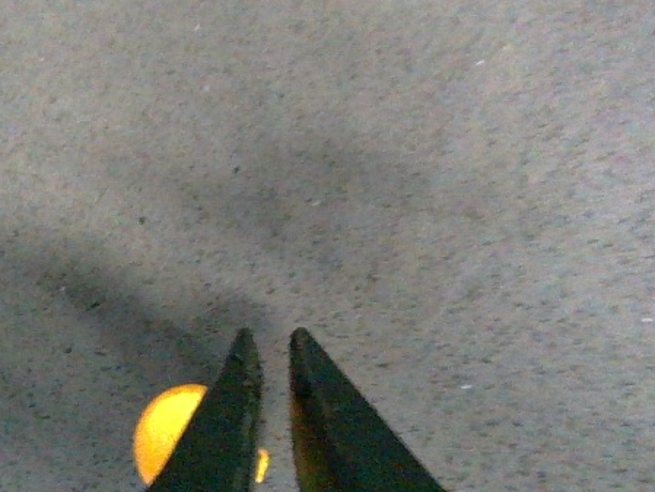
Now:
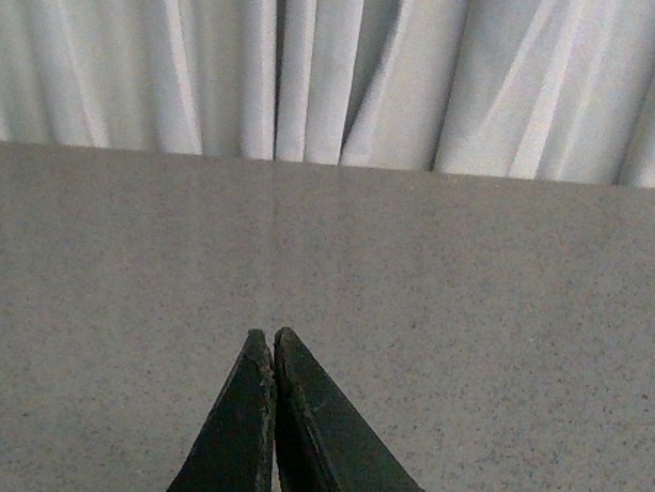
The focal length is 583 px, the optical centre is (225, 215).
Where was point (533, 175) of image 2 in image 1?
out of view
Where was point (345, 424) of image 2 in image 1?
on the gripper
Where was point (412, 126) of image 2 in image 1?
out of view
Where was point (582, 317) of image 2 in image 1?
out of view
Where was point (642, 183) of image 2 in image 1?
out of view
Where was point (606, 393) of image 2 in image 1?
out of view
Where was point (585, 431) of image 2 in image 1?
out of view
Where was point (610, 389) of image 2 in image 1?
out of view
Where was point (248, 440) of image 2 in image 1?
on the gripper
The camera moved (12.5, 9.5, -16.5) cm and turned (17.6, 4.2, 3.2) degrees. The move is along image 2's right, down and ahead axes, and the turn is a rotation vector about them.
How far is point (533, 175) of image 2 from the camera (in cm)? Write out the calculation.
Same point in image 1: out of view, so can't triangulate
Depth ~ 62.4 cm
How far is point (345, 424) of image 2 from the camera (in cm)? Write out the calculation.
Same point in image 1: it moves with the camera, so can't triangulate
Depth ~ 7.4 cm
